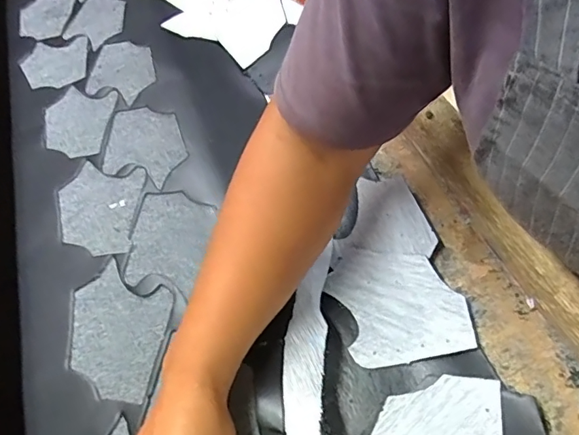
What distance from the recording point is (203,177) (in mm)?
505

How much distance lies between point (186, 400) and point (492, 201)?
0.28 m

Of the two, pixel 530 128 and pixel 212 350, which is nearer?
pixel 530 128

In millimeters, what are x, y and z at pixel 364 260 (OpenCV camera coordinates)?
(69, 39, 440)

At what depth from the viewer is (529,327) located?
1.211 feet

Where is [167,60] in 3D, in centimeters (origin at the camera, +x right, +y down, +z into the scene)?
(-16.1, -20.6, 62.1)

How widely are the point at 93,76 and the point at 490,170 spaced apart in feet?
1.82

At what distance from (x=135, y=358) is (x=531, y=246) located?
33.8cm

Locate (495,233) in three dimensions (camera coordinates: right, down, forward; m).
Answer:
(0.171, 0.014, 0.398)

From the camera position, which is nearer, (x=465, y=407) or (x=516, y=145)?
(x=516, y=145)

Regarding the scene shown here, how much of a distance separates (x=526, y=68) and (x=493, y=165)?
64 millimetres

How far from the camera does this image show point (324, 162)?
0.37m

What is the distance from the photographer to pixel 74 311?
0.46m

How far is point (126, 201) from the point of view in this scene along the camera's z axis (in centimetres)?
51.1

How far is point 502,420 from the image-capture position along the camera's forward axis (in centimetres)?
33.9

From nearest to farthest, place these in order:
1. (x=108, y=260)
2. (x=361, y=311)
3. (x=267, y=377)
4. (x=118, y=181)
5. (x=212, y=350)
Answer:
1. (x=212, y=350)
2. (x=267, y=377)
3. (x=361, y=311)
4. (x=108, y=260)
5. (x=118, y=181)

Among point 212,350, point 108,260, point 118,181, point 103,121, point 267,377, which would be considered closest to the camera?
point 212,350

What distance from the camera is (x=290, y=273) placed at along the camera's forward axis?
37.2 cm

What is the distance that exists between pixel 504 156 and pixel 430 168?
216 millimetres

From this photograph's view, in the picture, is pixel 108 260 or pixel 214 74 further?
pixel 214 74

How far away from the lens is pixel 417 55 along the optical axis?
0.898ft

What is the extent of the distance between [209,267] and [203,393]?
88 mm

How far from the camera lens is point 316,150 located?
36.3cm
